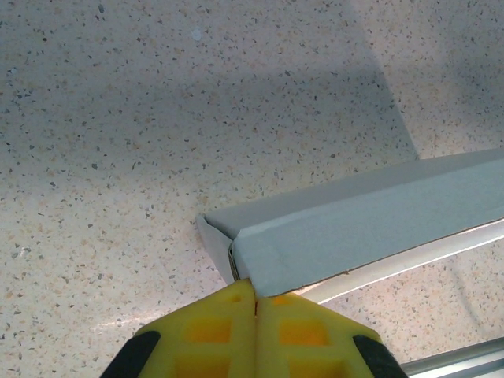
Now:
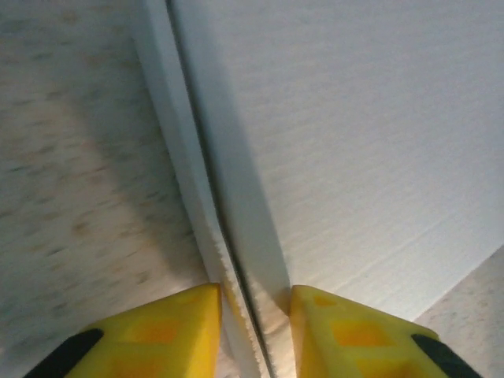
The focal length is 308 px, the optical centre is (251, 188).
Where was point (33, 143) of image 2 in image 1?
[236, 98]
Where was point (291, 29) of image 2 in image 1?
[327, 35]
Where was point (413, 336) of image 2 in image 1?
on the gripper
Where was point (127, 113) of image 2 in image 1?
[265, 83]
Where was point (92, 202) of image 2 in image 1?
[257, 119]
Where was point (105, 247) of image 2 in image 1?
[263, 137]
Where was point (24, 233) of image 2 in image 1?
[236, 131]
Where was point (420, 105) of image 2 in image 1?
[412, 56]
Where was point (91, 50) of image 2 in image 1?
[250, 61]
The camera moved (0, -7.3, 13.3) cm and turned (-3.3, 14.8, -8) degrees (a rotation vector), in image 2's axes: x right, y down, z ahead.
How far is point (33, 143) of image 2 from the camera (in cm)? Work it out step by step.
Same point in image 1: (236, 98)
Lens distortion: small
With the camera's turn undone = (236, 98) rotated by (3.3, -14.8, 8) degrees = (168, 67)
Shift in x = 168 - 33 = 135 px
Pixels from centre = 168 - 251 = -83 px
Depth = (focal length * move right - pixels from centre * move ahead) / shift = (308 * 0 - (-83) * 13.3) / 135 = (0 - (-1103.9)) / 135 = 1103.9 / 135 = 8.2 cm
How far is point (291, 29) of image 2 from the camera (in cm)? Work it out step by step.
Same point in image 1: (327, 35)
Lens distortion: small
With the camera's turn undone = (327, 35) rotated by (3.3, -14.8, 8) degrees = (269, 25)
Shift in x = 269 - 291 = -22 px
Pixels from centre = 269 - 251 = 18 px
Depth = (focal length * move right - pixels from centre * move ahead) / shift = (308 * 0 - 18 * 13.3) / (-22) = (0 - 239.4) / (-22) = -239.4 / (-22) = 10.9 cm
